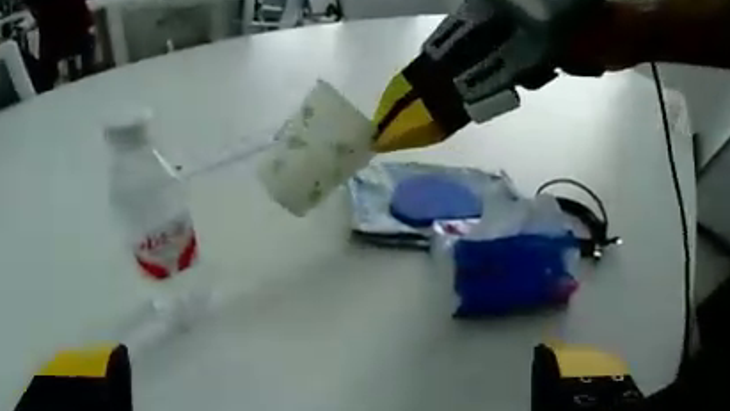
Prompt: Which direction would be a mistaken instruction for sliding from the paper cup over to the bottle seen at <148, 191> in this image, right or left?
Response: right

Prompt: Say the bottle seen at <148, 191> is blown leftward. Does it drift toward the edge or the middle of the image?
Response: the edge

